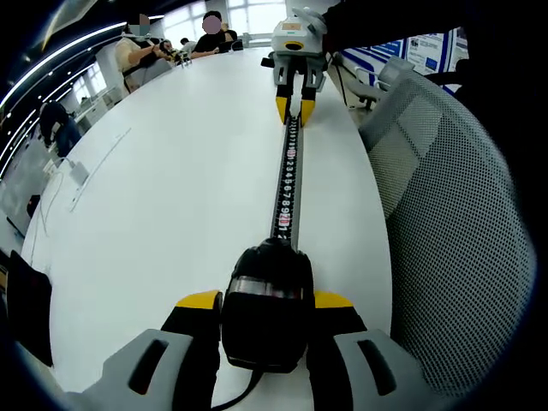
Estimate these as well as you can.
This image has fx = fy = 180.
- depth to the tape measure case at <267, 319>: 7 cm
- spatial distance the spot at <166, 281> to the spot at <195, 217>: 8 cm
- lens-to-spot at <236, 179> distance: 23 cm
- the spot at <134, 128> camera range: 37 cm
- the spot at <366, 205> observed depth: 20 cm
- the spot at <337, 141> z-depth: 27 cm
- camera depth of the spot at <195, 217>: 20 cm
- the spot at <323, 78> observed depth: 24 cm
